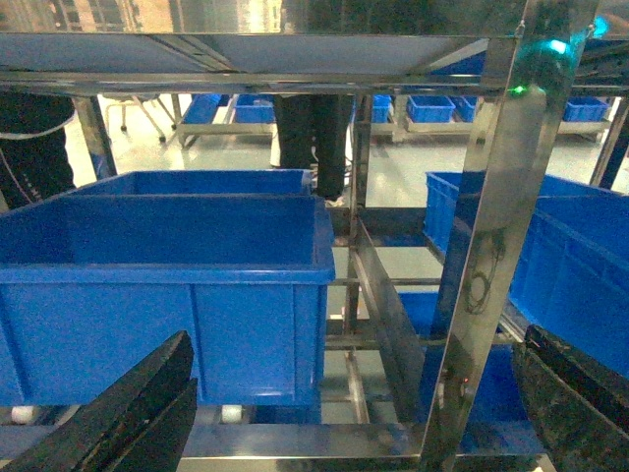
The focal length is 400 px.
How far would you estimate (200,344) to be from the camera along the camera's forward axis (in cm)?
41.1

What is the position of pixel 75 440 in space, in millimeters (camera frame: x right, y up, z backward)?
(-42, -32, -66)

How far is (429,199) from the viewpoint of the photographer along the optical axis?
1.02m

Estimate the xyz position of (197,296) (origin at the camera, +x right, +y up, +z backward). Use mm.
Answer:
(-124, -49, -389)

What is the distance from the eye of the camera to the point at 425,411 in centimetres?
37.9

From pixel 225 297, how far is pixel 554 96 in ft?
1.02

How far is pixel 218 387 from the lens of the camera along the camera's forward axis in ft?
1.42

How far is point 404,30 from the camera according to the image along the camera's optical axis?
20.9 centimetres

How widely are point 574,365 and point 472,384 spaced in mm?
283

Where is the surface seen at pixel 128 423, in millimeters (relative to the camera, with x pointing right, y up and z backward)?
(-36, -33, -73)

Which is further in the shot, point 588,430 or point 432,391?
point 432,391

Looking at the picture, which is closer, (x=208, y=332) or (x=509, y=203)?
(x=509, y=203)

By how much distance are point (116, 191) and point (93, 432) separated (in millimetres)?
984

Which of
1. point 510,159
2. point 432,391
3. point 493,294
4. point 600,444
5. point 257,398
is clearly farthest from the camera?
point 257,398

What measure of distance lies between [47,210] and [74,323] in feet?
1.14

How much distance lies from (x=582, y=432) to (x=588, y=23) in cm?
21.6

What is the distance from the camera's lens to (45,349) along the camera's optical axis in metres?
0.41

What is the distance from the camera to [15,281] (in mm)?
363

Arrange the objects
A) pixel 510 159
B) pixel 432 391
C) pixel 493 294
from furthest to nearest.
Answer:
1. pixel 432 391
2. pixel 493 294
3. pixel 510 159

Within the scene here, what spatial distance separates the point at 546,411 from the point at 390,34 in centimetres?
19.6

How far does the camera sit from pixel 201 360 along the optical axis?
16.49 inches

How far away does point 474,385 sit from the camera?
34.1cm

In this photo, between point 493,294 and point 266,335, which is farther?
point 266,335
